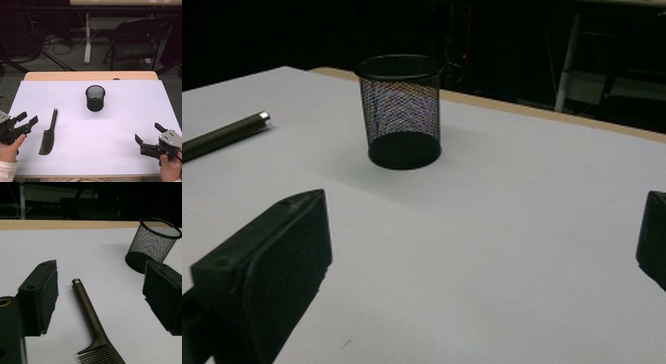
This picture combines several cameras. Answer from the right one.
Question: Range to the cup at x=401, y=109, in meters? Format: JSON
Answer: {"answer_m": 0.315}

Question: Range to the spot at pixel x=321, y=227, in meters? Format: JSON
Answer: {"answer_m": 0.084}

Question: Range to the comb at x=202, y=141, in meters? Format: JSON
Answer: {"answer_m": 0.383}

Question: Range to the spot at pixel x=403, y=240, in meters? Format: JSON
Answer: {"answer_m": 0.264}

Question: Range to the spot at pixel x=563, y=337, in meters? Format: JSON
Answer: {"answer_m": 0.189}

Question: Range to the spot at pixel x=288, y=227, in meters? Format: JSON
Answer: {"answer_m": 0.070}

